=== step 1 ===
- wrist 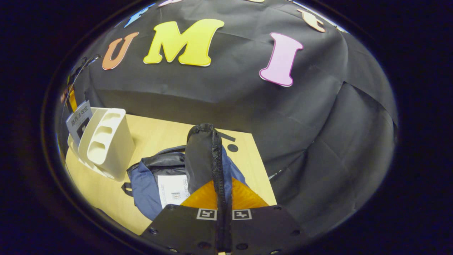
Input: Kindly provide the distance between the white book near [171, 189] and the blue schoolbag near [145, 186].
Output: approx. 9.3 cm
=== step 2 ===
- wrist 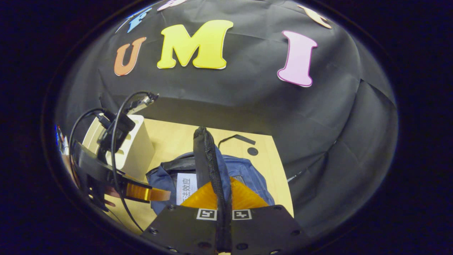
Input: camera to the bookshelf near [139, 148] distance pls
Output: approx. 33.0 cm
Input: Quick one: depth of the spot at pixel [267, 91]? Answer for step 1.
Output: approx. 50.1 cm
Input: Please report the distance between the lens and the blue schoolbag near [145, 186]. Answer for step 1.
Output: approx. 25.6 cm
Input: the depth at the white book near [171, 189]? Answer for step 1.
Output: approx. 27.9 cm
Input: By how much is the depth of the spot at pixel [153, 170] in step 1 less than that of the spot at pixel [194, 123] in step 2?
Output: 34.4 cm
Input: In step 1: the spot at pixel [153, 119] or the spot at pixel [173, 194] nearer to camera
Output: the spot at pixel [173, 194]
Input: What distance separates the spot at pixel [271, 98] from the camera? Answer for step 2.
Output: approx. 48.9 cm
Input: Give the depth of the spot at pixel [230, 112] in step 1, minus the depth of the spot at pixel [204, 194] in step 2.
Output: 49.7 cm
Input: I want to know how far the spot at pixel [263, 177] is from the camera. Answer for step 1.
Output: approx. 45.4 cm
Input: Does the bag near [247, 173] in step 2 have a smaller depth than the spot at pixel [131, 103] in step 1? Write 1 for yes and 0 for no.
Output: 1
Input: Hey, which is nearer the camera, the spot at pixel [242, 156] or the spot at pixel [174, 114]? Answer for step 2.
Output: the spot at pixel [242, 156]
